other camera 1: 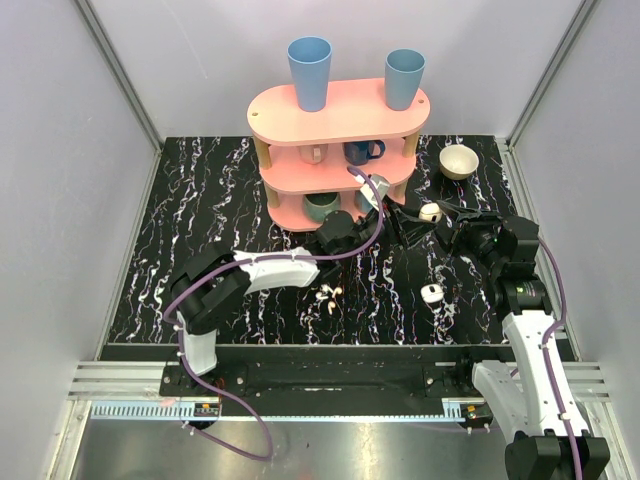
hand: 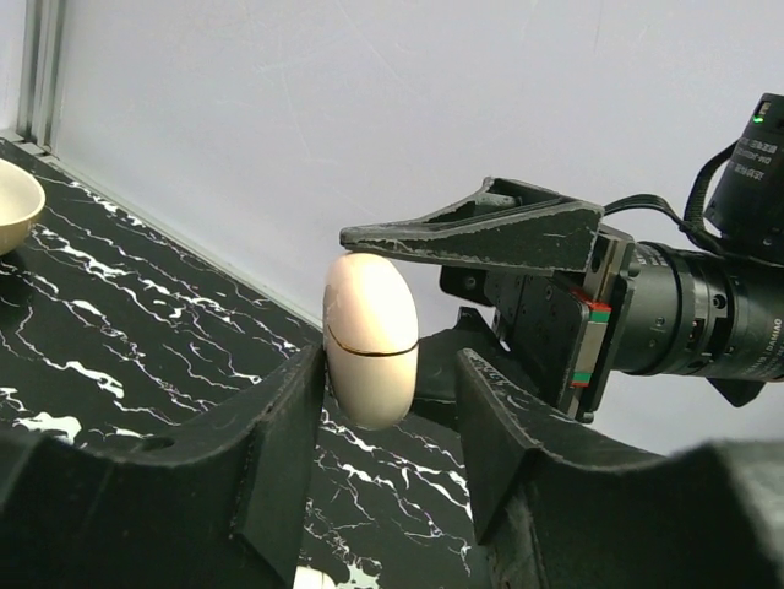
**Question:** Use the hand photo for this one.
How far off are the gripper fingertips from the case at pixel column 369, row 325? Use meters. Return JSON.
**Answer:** {"answer_m": 0.032}

